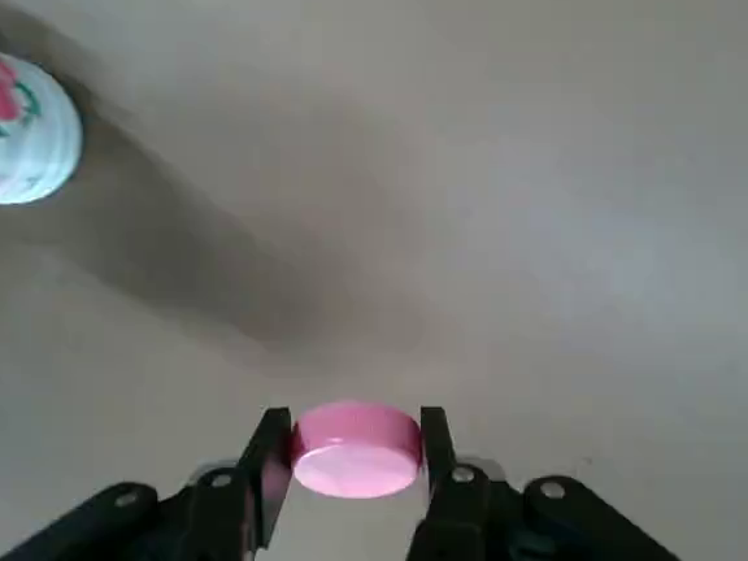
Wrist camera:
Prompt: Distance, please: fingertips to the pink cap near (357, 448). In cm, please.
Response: Looks like 1.8 centimetres.

